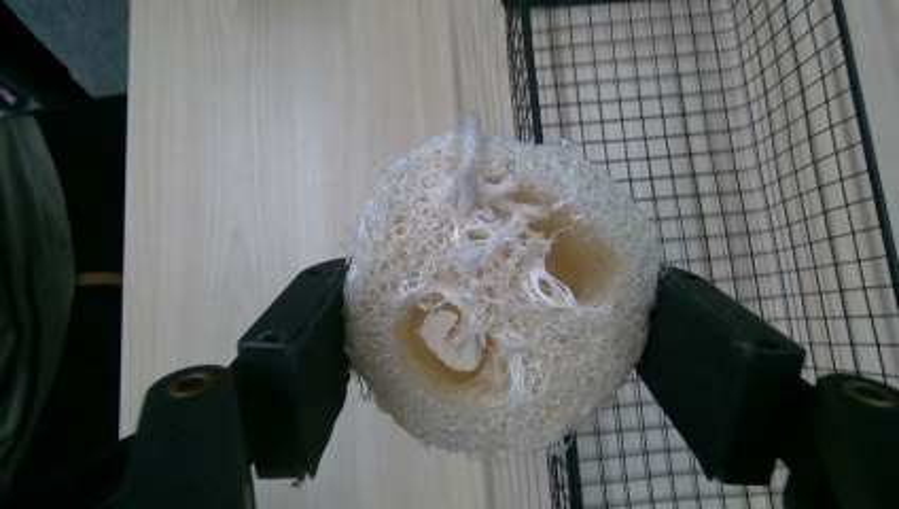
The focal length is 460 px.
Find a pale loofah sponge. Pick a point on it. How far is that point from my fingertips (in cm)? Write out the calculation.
Where the fingertips would meet: at (485, 281), depth ≈ 11.2 cm
Pale loofah sponge: at (503, 268), depth ≈ 7.0 cm
Ahead = object depth - fingertip depth = 7.0 - 11.2 = -4.2 cm
Right of the fingertips ≈ -0.1 cm
Down from the fingertips ≈ -0.4 cm
Distance = sqrt(ahead^2 + right^2 + down^2) = sqrt((-4.2)^2 + (-0.1)^2 + (-0.4)^2) = 4.2 cm
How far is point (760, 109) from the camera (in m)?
0.284
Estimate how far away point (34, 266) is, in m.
0.352
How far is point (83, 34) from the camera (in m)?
0.993
